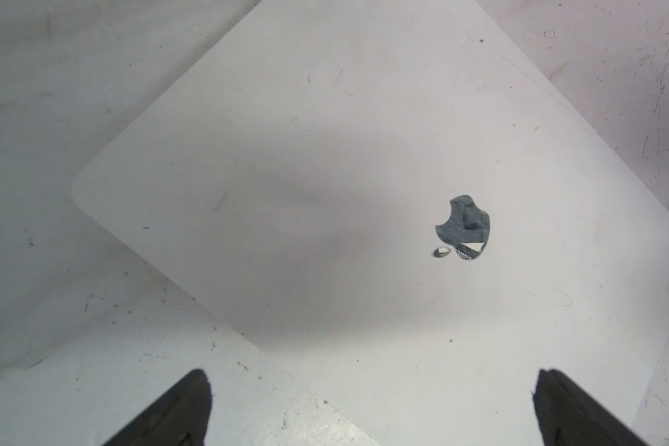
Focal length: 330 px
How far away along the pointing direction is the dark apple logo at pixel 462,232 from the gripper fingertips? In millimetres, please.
90 millimetres

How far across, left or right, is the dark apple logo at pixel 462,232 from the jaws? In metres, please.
0.045 metres to the right

